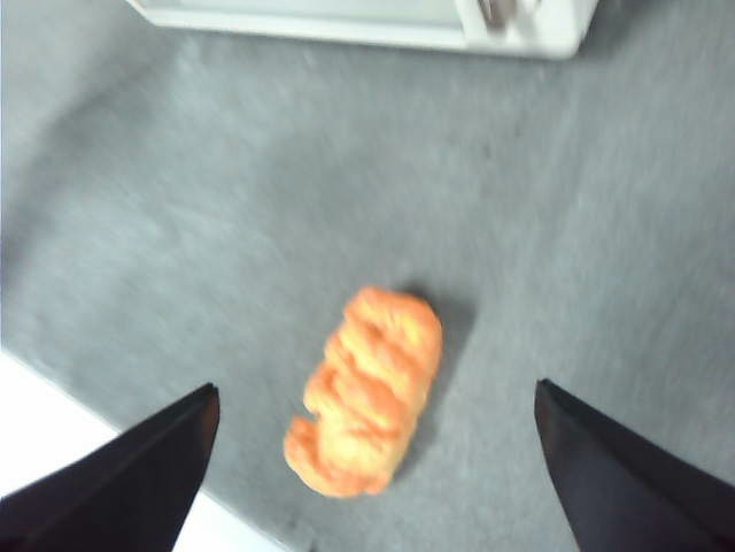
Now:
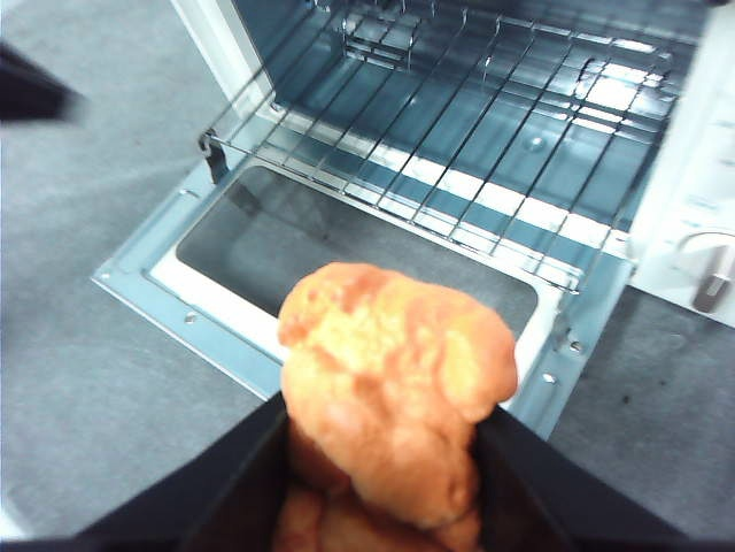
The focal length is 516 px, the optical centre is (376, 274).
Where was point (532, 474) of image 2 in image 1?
on the gripper
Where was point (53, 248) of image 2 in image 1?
[26, 177]
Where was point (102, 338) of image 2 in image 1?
[75, 232]
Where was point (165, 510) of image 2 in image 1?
on the gripper
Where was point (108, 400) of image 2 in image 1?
[88, 276]
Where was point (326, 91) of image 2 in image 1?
out of view
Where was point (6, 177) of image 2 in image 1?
out of view
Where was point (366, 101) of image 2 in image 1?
out of view
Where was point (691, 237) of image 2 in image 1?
out of view
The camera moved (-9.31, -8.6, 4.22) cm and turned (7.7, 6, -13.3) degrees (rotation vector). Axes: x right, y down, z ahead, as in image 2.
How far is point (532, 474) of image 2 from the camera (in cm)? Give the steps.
In image 1: it moves with the camera, so can't triangulate
Estimated depth ≈ 8.1 cm
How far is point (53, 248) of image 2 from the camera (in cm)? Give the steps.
In image 1: (26, 177)
Lens distortion: small
Corrected for the turn = (26, 177) rotated by (-7.7, -6, 13.3) degrees = (-21, 154)
Shift in y = 154 - 248 = -94 px
Pixels from centre = 154 - 274 = -120 px
Depth = (focal length * move down - pixels from centre * move ahead) / shift = (516 * (-8.6) - (-120) * 4.22) / (-94) = (-4437.6 - (-506.4)) / (-94) = -3931.2 / (-94) = 41.8 cm
